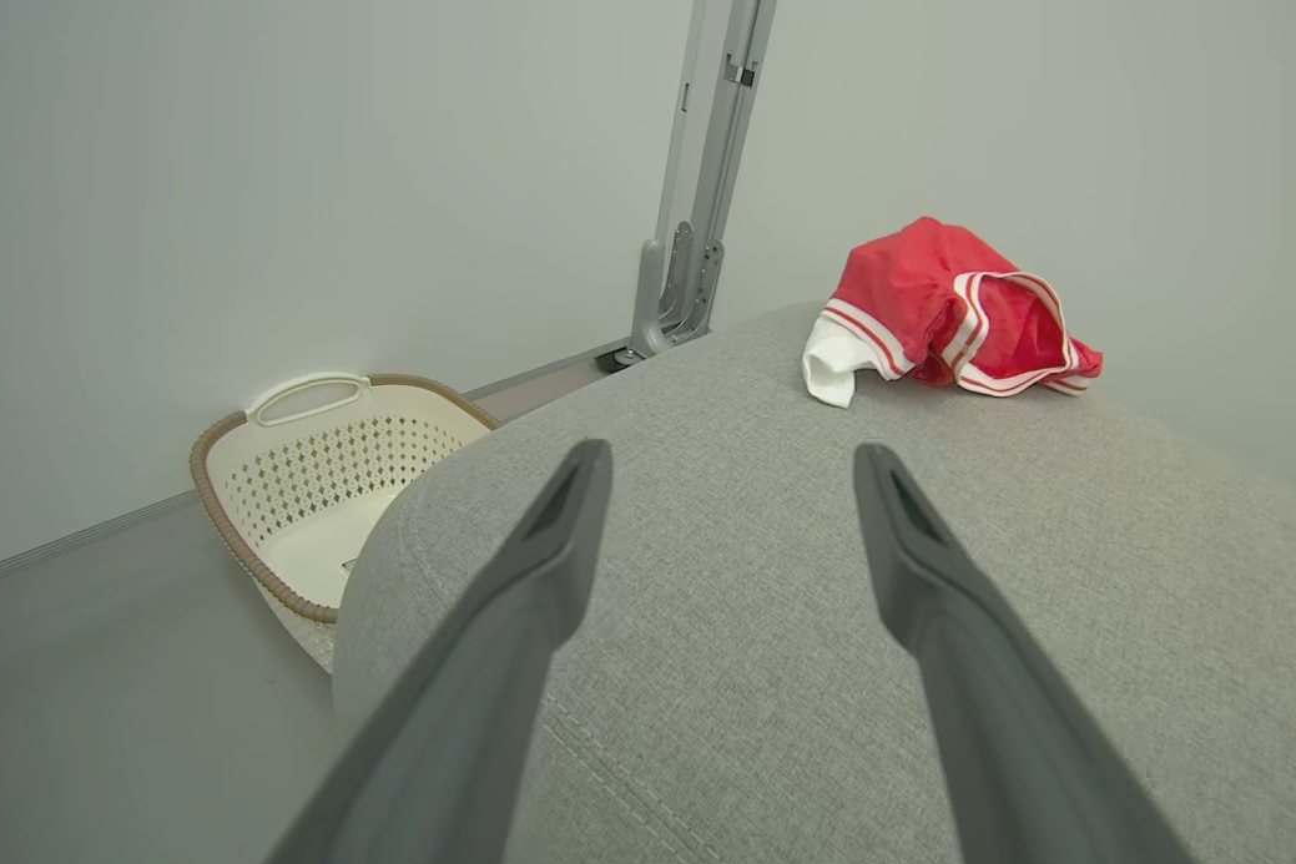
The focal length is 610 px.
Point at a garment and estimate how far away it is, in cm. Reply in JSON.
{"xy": [951, 318], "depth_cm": 36.2}
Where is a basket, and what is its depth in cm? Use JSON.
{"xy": [322, 474], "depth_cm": 65.0}
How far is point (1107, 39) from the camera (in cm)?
63.6
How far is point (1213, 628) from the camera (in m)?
0.273
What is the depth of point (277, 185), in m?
0.505
